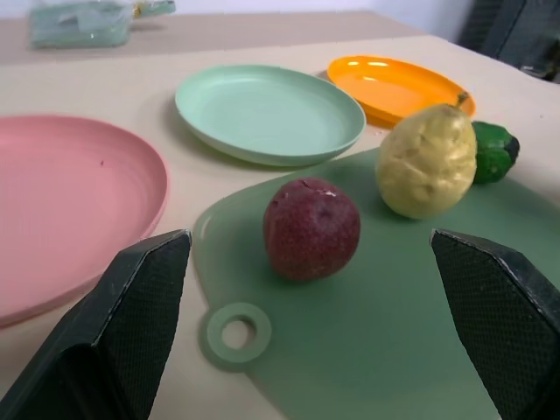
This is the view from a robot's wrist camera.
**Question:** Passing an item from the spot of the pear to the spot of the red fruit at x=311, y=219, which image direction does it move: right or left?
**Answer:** left

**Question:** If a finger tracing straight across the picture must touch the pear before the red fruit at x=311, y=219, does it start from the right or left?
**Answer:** right

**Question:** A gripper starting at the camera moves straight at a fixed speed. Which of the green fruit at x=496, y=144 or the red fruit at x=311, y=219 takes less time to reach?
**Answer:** the red fruit

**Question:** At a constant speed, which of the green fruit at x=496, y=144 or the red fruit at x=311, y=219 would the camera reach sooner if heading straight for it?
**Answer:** the red fruit

